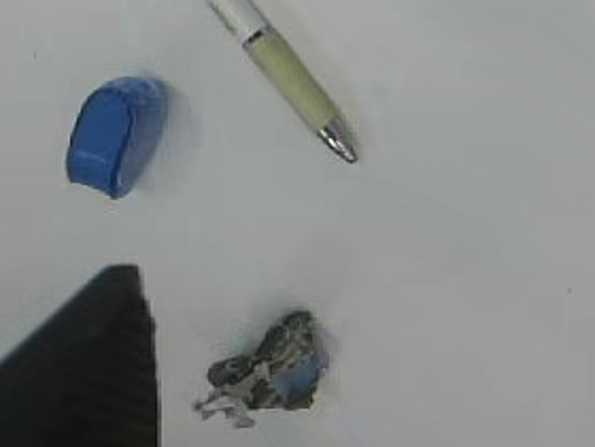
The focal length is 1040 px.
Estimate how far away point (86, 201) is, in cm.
37.2
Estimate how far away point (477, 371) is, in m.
0.360
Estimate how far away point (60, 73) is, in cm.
37.2
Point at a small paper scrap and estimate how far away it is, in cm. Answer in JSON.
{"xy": [270, 371], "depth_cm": 34.2}
